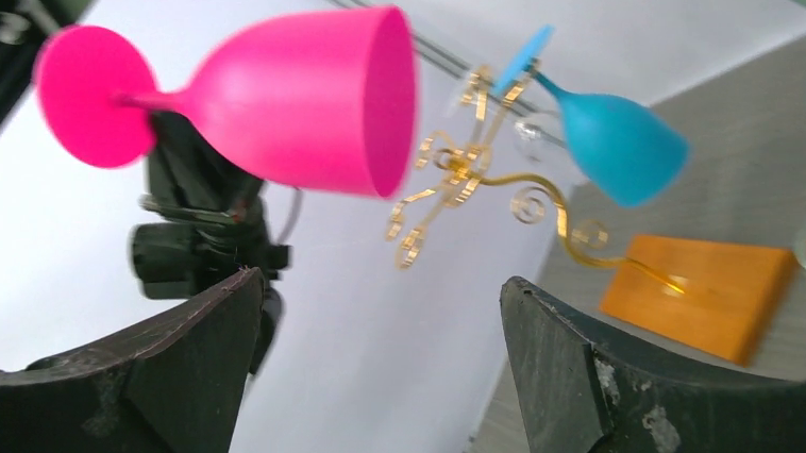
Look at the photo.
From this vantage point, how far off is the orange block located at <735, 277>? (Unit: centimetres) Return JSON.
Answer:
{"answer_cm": 46.8}
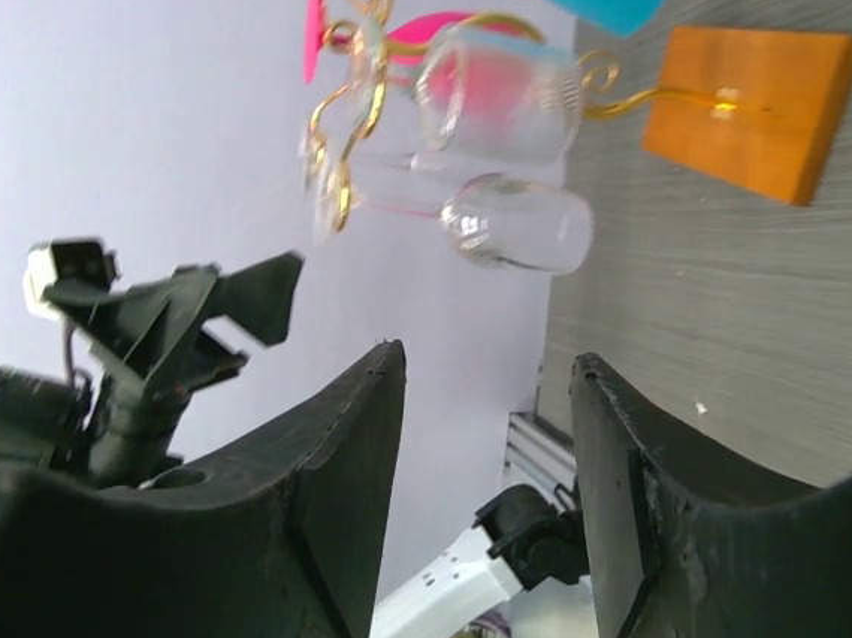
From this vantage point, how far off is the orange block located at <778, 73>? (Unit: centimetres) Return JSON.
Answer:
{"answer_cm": 48.8}
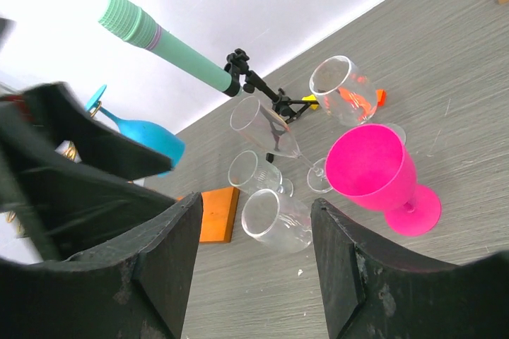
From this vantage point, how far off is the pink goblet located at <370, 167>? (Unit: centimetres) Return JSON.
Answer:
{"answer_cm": 37.1}
